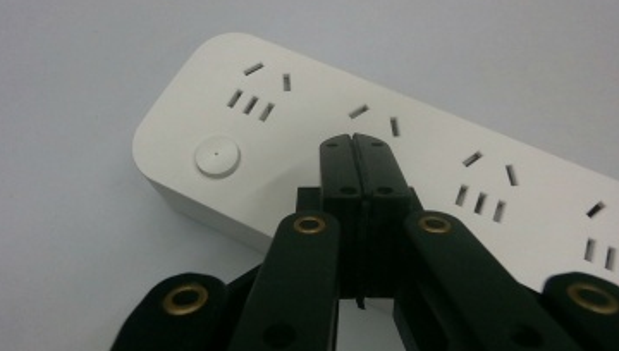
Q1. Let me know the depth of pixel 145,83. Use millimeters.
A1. about 178 mm

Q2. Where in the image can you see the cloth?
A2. not in this picture

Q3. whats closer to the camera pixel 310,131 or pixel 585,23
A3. pixel 310,131

